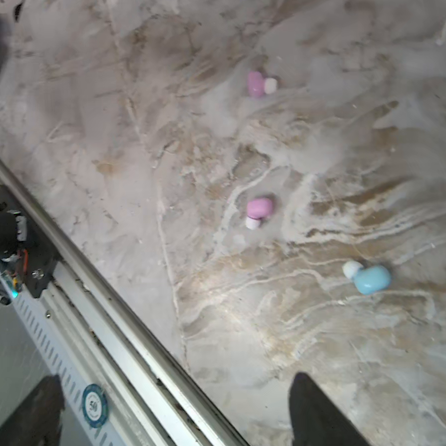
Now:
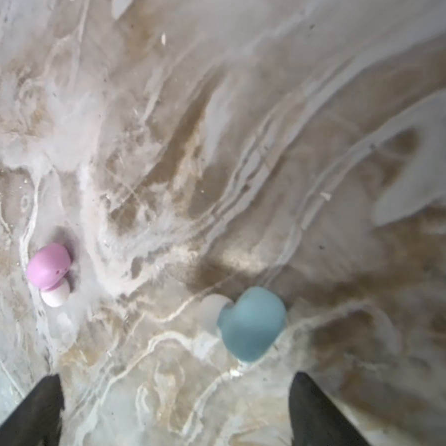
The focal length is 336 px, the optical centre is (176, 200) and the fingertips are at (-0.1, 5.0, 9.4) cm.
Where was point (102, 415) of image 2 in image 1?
[230, 298]
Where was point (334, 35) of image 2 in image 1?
out of view
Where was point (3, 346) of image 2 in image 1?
[174, 235]
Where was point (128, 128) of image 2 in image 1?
[349, 172]
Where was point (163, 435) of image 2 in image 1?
[271, 320]
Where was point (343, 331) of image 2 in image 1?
[410, 302]
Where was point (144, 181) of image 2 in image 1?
[343, 198]
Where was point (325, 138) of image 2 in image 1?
[445, 224]
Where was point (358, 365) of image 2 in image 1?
[409, 318]
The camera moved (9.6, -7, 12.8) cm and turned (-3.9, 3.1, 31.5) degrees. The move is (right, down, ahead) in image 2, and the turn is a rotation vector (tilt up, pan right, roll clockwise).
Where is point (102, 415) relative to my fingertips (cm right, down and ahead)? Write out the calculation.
Match in image 1: (230, 298)
Lens distortion: small
Corrected for the turn = (230, 298) rotated by (3.9, -3.1, -31.5) degrees = (248, 237)
Parallax in y = 237 - 415 = -178 px
Pixels from centre = 237 - 200 = 37 px
Depth = (focal length · move down - pixels from centre · move ahead) / parallax = (336 · (-7) - 37 · 12.8) / (-178) = (-2352 - 473.6) / (-178) = -2825.6 / (-178) = 15.9 cm
Right of the camera ≈ -3.5 cm
Down from the camera ≈ 9.6 cm
Offset = (right, down, depth) - fingertips = (-3.5, 9.6, 15.9) - (-0.1, 5.0, 9.4) = (-3.4, 4.6, 6.5) cm
Is that point where the fingertips would close? no
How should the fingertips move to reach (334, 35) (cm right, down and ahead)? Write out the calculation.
Match in image 1: out of view, so can't triangulate
Estimated depth ≈ 7.7 cm
Right of the camera ≈ 3.7 cm
Down from the camera ≈ -3.6 cm
Offset = (right, down, depth) - fingertips = (3.7, -3.6, 7.7) - (-0.1, 5.0, 9.4) = (3.8, -8.6, -1.7) cm
Is that point where the fingertips would close? no
